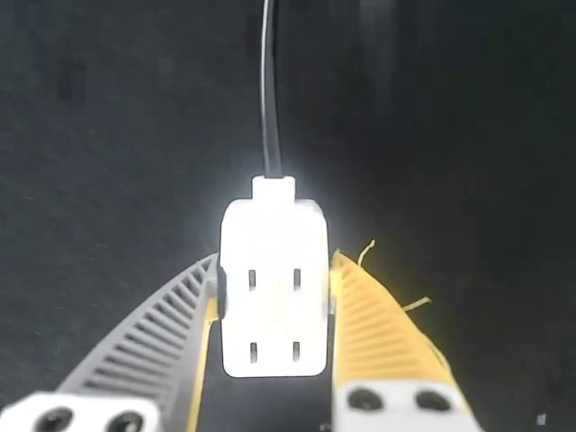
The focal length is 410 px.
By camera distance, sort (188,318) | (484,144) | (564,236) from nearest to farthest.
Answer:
(188,318)
(484,144)
(564,236)

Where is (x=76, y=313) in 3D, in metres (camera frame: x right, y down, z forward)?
(-0.092, 0.047, 0.188)

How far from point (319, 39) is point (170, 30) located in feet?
0.144

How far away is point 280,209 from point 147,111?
0.056 meters

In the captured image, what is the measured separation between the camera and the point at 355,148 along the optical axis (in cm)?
14.5

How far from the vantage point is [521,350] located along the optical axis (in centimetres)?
21.4

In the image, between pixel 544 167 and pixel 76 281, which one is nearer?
pixel 544 167

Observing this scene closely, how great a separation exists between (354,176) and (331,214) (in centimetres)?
1.8

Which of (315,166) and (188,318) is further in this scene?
(315,166)

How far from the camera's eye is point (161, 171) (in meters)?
0.147

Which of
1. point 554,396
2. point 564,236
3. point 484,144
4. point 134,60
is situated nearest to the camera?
point 134,60

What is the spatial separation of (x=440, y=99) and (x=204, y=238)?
3.97 inches

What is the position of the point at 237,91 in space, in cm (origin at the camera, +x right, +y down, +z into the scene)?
(-1.3, -3.8, 13.1)

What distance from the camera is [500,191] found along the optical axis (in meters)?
0.157

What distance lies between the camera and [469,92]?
13.4 cm

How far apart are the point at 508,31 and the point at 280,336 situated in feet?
0.376

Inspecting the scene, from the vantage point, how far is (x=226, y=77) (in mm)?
128

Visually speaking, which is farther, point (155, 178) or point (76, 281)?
point (76, 281)

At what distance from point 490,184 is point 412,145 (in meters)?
0.037

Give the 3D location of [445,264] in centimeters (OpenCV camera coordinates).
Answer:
(7.3, 2.3, 17.8)

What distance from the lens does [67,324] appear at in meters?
0.192

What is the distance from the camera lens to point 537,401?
0.240 meters

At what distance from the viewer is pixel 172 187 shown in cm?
15.2
